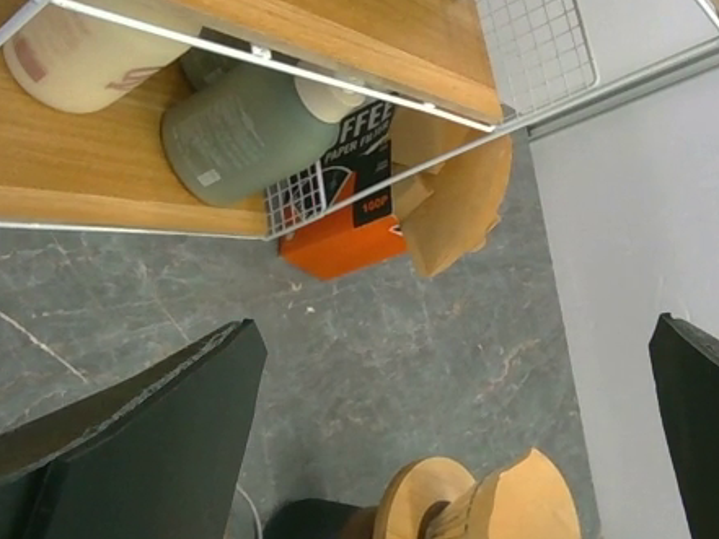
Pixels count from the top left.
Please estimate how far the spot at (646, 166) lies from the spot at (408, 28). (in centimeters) 72.2
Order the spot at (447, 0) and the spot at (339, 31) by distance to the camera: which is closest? spot at (339, 31)
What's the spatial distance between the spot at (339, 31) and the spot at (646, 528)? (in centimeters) 86.6
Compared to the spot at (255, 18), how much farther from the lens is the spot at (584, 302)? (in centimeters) 73.3
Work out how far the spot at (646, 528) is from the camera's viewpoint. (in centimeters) 94.7
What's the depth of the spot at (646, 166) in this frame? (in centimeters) 100.3
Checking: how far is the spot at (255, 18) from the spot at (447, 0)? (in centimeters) 18.0
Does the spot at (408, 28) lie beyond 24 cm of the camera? yes
